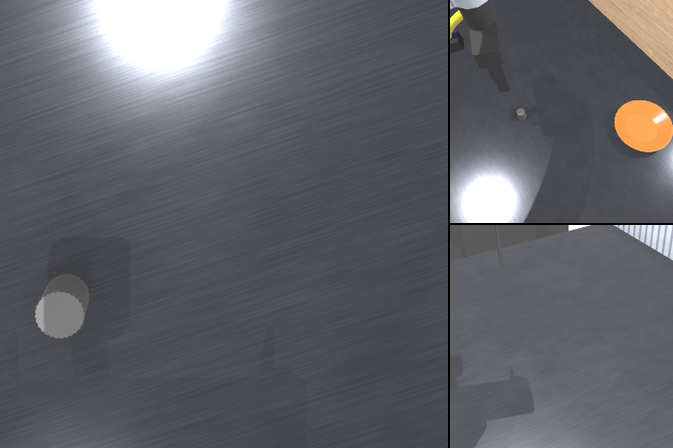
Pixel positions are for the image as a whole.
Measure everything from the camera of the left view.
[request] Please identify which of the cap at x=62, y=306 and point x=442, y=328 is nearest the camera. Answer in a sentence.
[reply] The cap at x=62, y=306 is nearer.
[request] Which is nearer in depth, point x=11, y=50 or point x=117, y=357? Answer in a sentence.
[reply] The closer one is point x=11, y=50.
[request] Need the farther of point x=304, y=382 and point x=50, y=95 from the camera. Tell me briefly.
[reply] Farther: point x=304, y=382
